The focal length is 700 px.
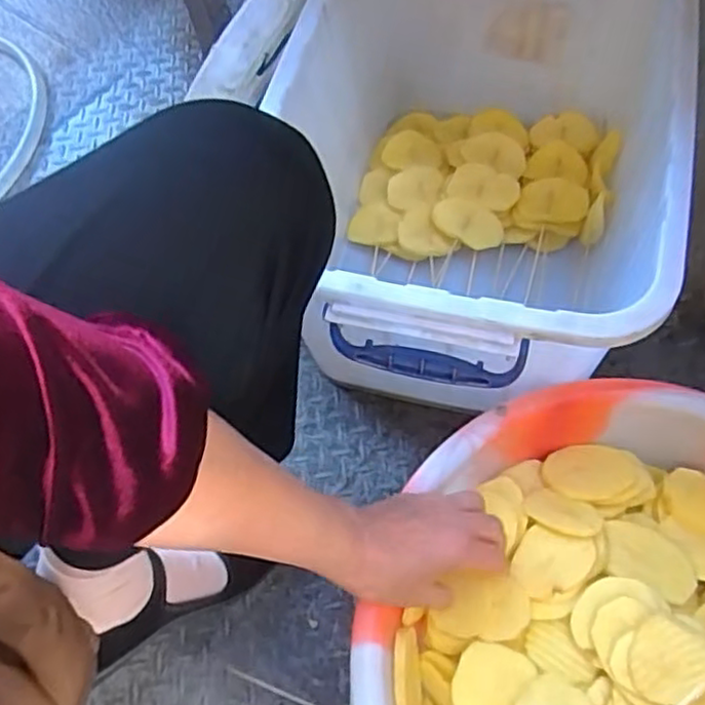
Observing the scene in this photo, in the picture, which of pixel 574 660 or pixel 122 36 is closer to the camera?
pixel 574 660

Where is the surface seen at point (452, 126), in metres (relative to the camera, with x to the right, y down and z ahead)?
(0.118, -0.264, 0.798)

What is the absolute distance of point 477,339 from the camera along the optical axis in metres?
0.472

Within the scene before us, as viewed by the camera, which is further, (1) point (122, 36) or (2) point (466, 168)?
(1) point (122, 36)

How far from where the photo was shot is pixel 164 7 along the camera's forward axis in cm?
101.2

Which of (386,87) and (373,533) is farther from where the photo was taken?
(386,87)

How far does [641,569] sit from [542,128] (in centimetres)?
48.9

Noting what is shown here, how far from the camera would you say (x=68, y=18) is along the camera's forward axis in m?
1.016

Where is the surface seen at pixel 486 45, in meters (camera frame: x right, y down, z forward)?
(0.152, -0.344, 0.757)

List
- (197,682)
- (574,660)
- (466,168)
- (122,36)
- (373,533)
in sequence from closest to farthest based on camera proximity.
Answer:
(373,533), (574,660), (197,682), (466,168), (122,36)

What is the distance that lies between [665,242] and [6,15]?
98.5 centimetres

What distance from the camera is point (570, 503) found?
1.862 ft

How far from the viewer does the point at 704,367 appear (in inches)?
27.99

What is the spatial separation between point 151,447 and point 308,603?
39.7 cm

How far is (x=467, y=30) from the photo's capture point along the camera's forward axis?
747 millimetres

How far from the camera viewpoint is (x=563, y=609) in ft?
1.736

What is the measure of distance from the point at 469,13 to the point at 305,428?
473 millimetres

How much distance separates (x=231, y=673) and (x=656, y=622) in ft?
1.172

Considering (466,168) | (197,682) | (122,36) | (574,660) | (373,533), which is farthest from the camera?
(122,36)

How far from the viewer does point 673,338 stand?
2.364 ft

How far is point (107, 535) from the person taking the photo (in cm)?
31.6

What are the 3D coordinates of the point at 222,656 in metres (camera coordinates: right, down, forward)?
(-0.111, 0.263, 0.642)

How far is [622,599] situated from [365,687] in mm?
195
